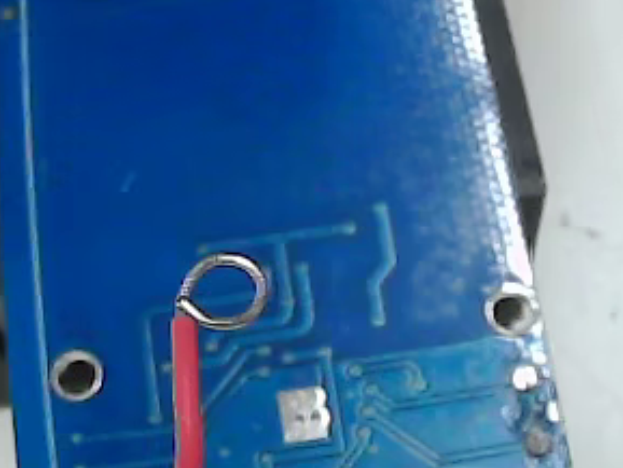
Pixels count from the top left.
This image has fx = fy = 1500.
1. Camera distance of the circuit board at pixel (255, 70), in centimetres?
around 26.2 centimetres
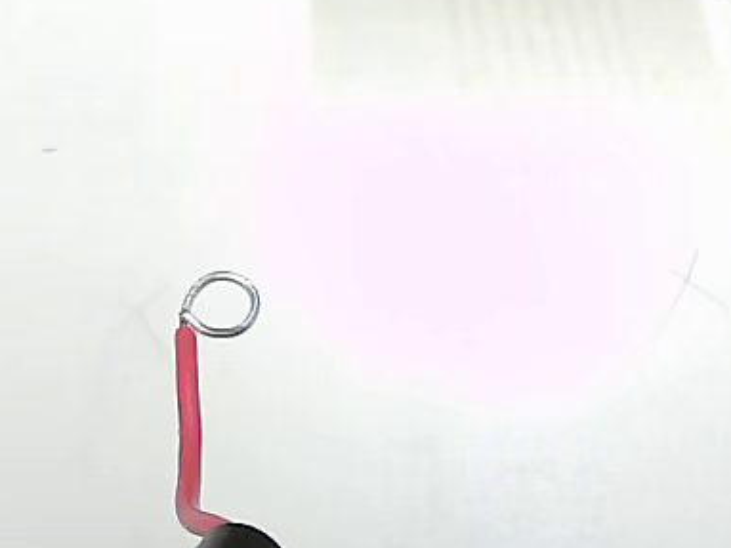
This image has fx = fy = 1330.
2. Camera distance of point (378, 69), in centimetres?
around 28.1 centimetres
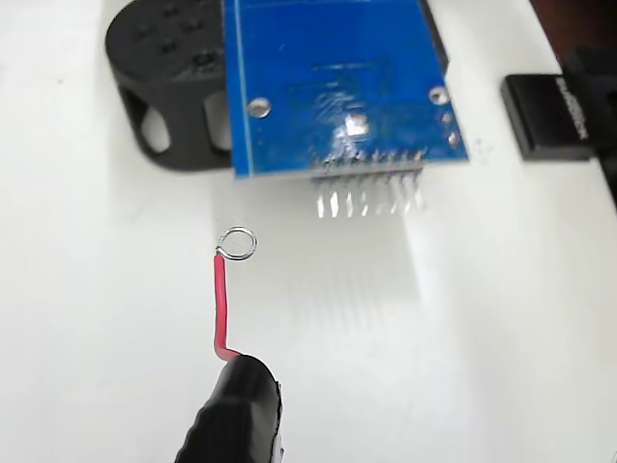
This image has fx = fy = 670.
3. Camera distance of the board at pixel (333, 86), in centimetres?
around 25.4 centimetres
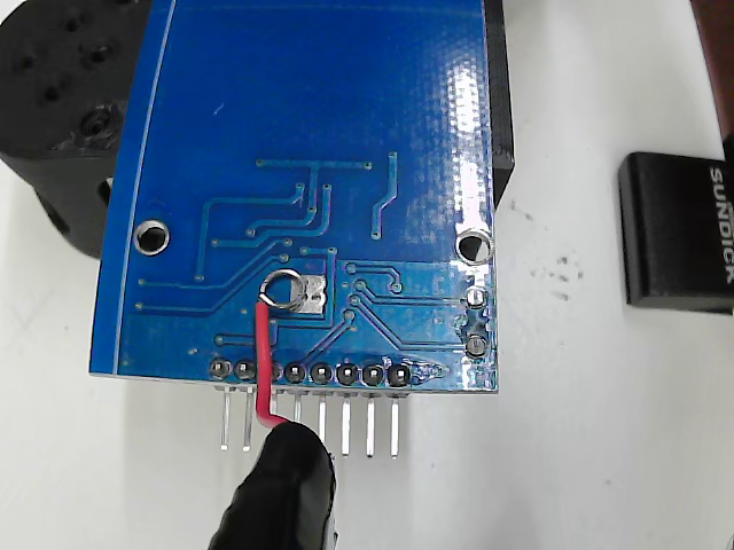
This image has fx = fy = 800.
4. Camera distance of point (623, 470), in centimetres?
around 22.3 centimetres
